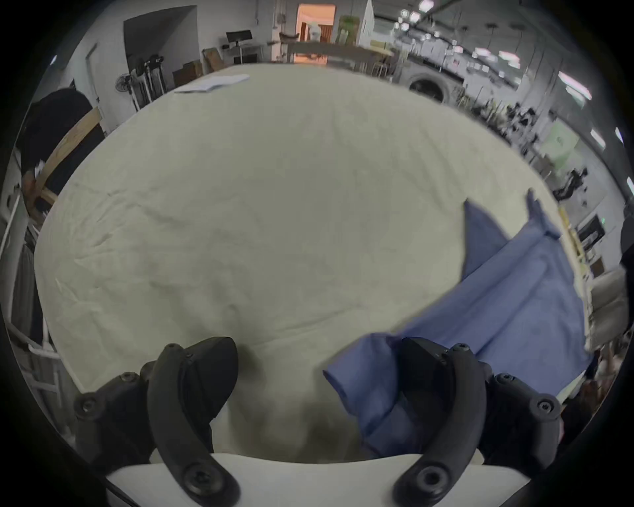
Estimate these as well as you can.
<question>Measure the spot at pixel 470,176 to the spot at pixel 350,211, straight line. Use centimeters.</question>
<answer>23.8</answer>
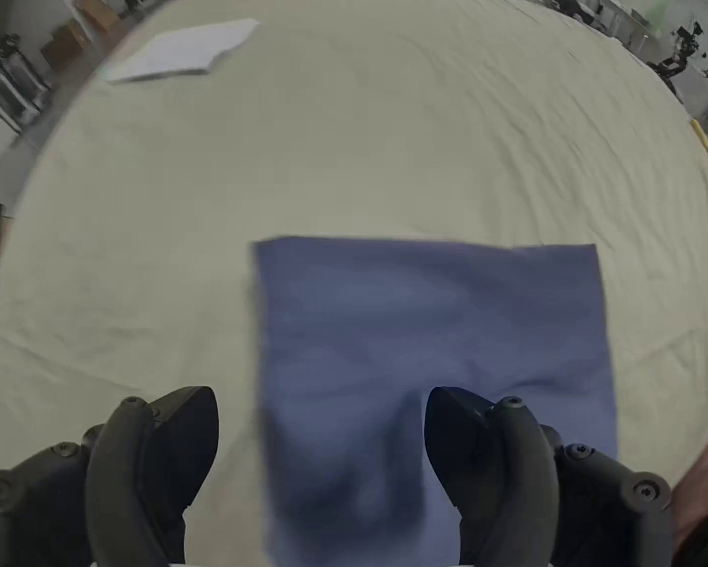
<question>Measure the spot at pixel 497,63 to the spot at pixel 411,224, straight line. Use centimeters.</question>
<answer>30.7</answer>
